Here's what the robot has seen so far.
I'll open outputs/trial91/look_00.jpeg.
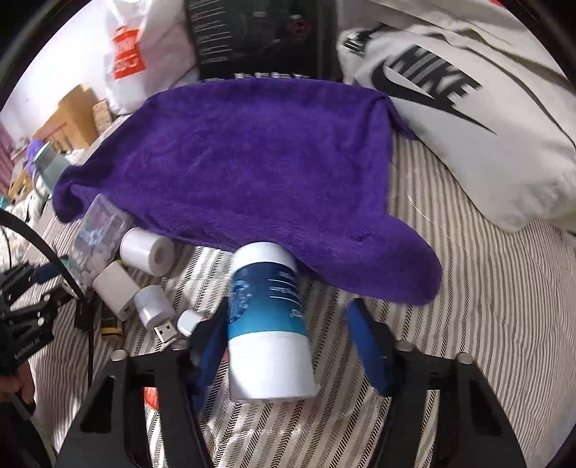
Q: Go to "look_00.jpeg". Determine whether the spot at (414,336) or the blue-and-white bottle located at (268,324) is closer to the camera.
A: blue-and-white bottle located at (268,324)
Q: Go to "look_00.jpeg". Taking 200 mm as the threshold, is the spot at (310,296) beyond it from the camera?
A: nope
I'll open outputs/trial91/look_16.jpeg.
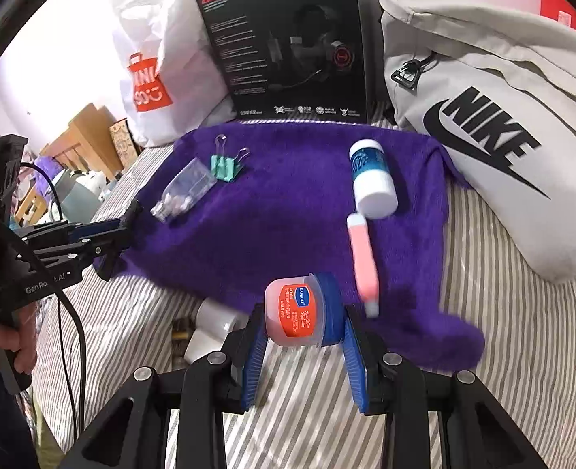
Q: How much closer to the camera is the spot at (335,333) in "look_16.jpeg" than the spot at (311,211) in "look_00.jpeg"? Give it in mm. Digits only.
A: 50
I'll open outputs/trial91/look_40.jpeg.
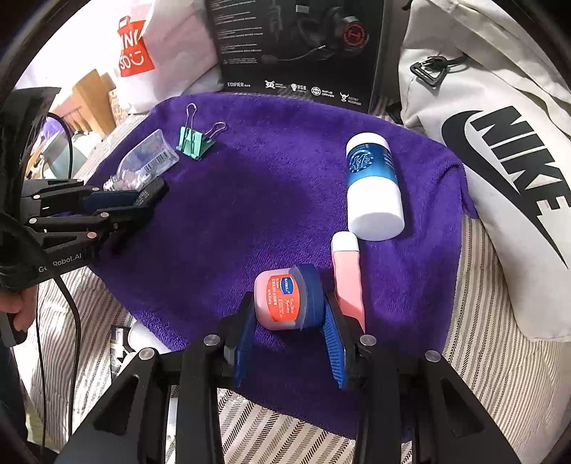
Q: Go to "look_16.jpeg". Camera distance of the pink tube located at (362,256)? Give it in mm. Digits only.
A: 184
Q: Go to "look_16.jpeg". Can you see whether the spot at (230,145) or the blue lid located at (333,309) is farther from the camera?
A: spot at (230,145)
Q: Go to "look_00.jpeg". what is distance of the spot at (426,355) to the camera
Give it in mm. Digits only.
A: 67
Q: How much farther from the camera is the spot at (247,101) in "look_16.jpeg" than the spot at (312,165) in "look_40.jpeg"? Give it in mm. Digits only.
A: 175
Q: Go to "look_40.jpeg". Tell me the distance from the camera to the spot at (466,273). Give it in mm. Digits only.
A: 130
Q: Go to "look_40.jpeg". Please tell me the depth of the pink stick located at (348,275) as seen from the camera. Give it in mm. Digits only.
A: 122
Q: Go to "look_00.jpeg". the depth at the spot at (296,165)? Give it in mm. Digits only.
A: 175
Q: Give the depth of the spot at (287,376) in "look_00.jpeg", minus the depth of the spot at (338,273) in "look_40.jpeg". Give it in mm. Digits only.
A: -54
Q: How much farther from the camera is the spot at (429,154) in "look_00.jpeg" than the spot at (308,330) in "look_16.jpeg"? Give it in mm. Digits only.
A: 85
